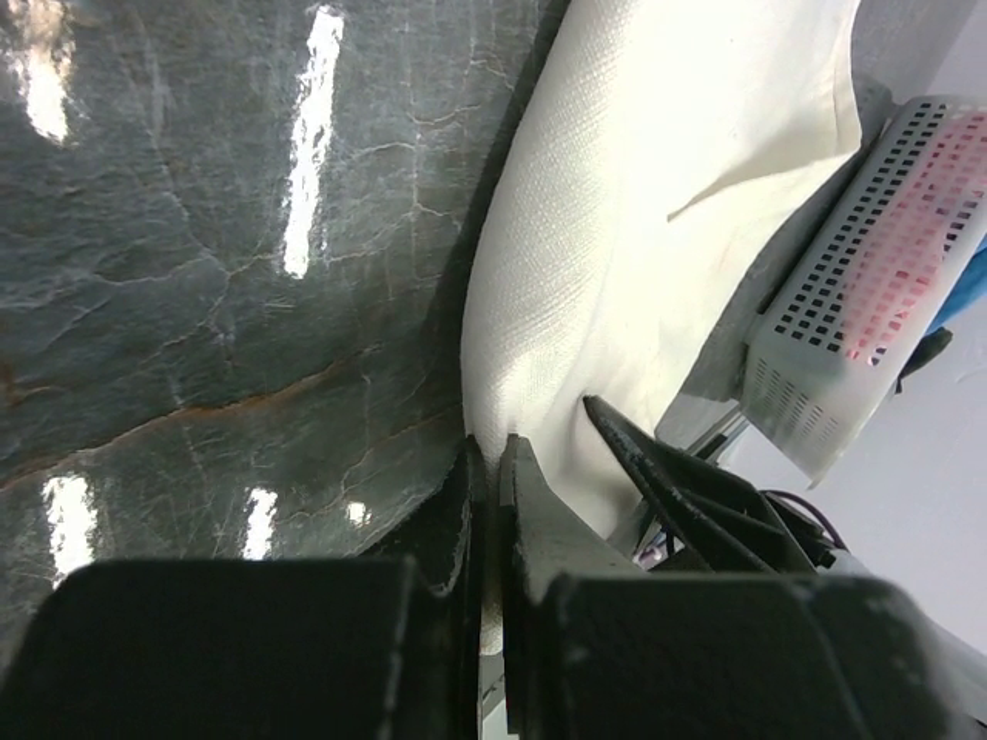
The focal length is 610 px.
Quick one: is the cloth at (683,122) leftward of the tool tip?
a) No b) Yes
a) No

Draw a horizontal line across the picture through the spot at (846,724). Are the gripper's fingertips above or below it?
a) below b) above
b) above

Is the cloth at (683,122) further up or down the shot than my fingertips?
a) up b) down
a) up

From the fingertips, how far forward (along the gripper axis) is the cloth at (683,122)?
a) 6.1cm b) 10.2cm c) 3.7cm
b) 10.2cm

